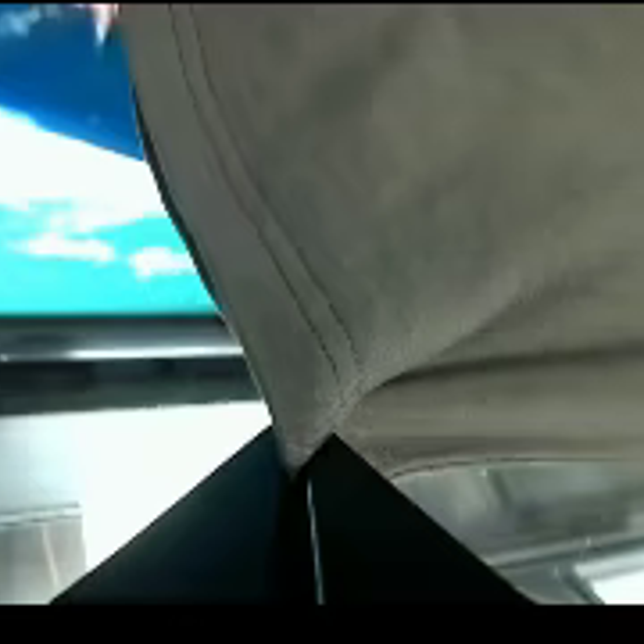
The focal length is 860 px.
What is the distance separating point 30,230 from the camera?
0.836 ft

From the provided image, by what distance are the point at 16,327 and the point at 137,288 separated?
0.04 meters

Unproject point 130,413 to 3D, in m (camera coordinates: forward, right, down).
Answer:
(0.299, -0.067, 0.032)

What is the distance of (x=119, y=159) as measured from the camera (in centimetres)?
25.6

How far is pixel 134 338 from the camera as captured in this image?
289mm

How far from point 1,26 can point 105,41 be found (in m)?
0.03

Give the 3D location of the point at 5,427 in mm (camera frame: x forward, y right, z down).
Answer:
(280, -105, 35)

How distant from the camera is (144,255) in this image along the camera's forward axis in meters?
0.28

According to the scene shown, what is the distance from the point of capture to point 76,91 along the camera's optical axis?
24.0cm

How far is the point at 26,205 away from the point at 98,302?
41mm

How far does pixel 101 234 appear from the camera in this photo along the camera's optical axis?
266 millimetres

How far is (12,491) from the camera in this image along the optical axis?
291mm

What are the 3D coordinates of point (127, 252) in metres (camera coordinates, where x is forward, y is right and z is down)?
(0.273, -0.062, -0.022)

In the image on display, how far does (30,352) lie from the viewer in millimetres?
274

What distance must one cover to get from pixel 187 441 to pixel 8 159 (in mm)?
124

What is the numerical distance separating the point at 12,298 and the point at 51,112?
0.06 meters

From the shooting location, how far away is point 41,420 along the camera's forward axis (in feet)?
0.94

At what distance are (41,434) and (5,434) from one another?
1.2 centimetres
